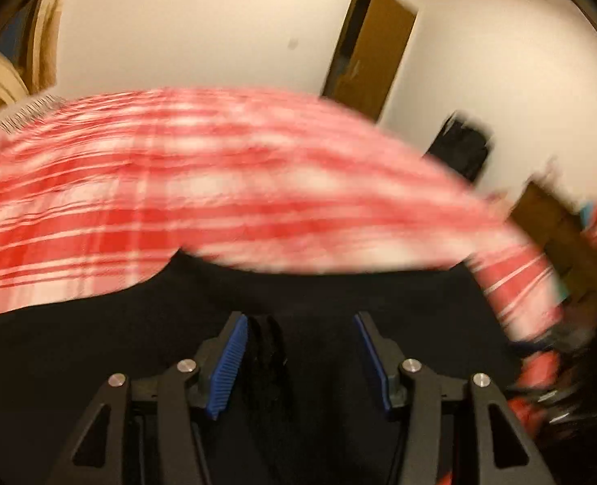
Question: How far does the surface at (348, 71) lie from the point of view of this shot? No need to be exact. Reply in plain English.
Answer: The z-distance from the camera to the surface at (348, 71) is 185 cm.

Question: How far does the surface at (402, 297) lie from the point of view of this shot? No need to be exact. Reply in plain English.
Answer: The z-distance from the camera to the surface at (402, 297) is 20 cm.

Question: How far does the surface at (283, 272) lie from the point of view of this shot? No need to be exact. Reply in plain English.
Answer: The z-distance from the camera to the surface at (283, 272) is 19 cm.

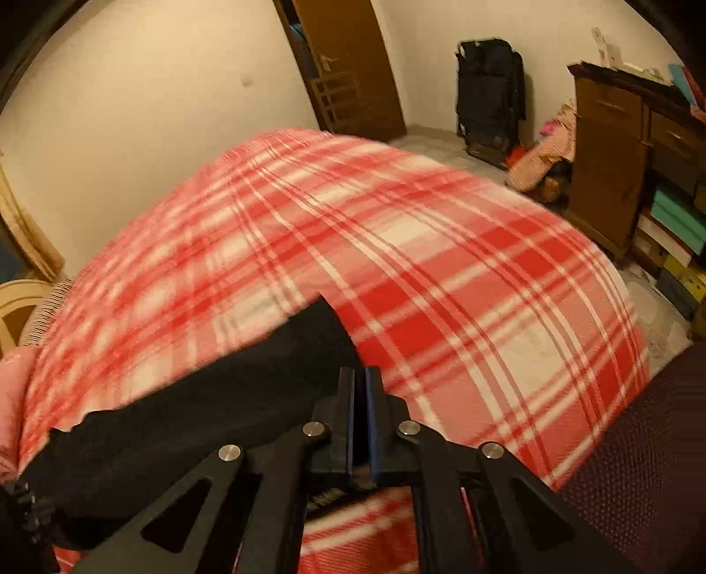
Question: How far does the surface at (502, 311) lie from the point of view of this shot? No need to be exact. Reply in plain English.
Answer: The z-distance from the camera to the surface at (502, 311) is 18 cm.

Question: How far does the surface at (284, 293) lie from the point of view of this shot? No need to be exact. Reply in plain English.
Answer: The z-distance from the camera to the surface at (284, 293) is 26 cm.

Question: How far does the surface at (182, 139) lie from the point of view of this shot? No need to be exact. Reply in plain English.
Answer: The z-distance from the camera to the surface at (182, 139) is 139 cm.

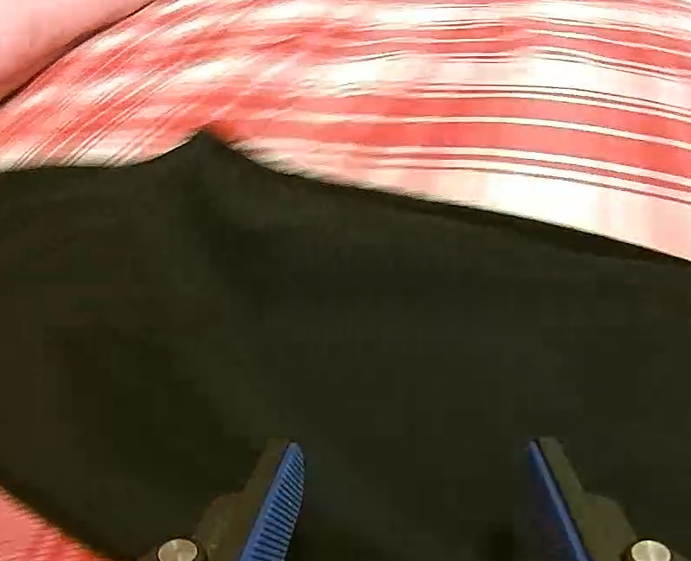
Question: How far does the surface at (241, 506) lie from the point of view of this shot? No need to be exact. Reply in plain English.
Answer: The z-distance from the camera to the surface at (241, 506) is 9 cm.

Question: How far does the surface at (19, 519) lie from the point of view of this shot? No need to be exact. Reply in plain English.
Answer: The z-distance from the camera to the surface at (19, 519) is 17 cm.

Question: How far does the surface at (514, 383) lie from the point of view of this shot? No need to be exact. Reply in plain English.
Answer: The z-distance from the camera to the surface at (514, 383) is 17 cm.

